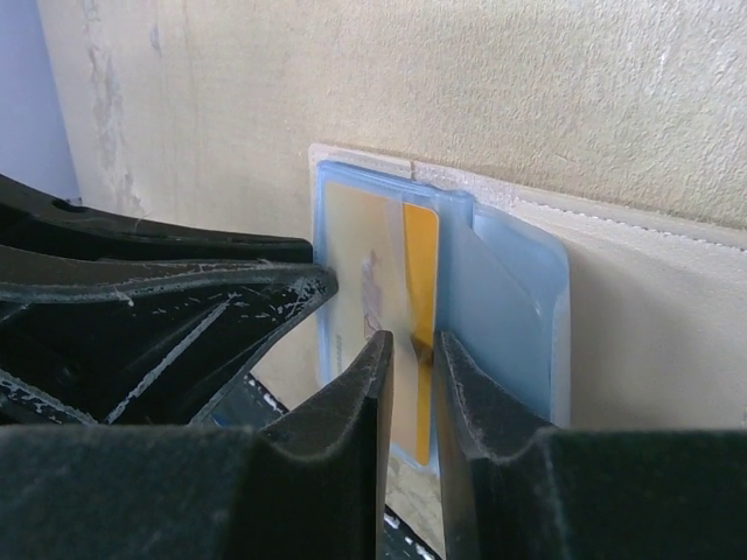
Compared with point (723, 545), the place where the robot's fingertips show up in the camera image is higher.
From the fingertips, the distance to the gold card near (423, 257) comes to 1.0 in.
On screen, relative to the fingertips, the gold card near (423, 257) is higher.
